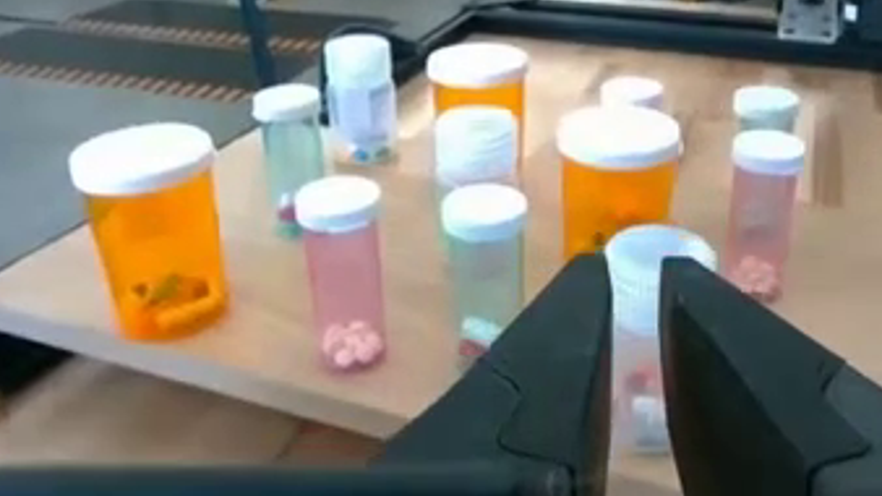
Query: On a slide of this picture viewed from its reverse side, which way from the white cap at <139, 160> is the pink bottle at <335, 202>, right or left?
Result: Left.
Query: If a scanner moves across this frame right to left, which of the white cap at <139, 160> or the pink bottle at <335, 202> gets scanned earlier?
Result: The pink bottle.
